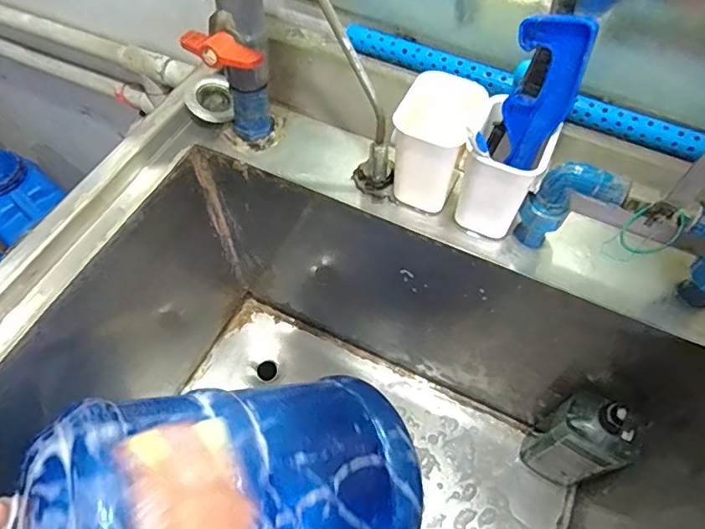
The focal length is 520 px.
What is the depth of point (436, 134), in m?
0.497
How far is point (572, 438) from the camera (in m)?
0.662
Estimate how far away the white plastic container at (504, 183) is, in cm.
51.1
